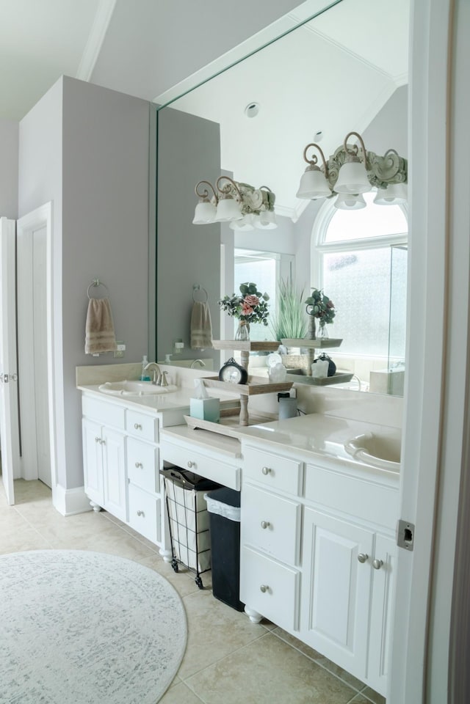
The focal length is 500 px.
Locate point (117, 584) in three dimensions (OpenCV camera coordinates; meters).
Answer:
(-0.60, 1.18, 2.54)

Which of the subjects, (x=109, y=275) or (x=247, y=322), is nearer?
(x=247, y=322)

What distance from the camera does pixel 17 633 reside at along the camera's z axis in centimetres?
216

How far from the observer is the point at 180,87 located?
3277mm

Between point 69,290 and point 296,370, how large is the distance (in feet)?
5.49

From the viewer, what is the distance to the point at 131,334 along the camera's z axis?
3619 mm

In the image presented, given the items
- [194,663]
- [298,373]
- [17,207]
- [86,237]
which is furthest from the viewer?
[17,207]

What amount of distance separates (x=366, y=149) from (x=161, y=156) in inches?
71.5

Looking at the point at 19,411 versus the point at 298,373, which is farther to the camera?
the point at 19,411

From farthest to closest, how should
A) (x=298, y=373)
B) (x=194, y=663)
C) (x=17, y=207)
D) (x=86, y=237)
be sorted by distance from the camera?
1. (x=17, y=207)
2. (x=86, y=237)
3. (x=298, y=373)
4. (x=194, y=663)

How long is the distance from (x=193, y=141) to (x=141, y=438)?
6.37 ft

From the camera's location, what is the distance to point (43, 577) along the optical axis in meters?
2.62

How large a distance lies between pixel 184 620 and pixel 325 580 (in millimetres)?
797

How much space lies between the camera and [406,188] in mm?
2123

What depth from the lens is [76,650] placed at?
2.04 m

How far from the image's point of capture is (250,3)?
2627mm

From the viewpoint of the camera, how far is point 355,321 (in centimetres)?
232

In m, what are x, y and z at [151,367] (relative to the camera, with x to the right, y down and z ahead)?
(-0.60, 0.11, 3.61)

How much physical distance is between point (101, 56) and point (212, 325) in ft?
7.54

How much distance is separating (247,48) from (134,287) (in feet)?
5.50

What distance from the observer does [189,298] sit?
3.41 m

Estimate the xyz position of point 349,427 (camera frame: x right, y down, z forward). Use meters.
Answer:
(0.51, 0.33, 2.23)

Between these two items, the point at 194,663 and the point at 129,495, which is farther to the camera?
the point at 129,495
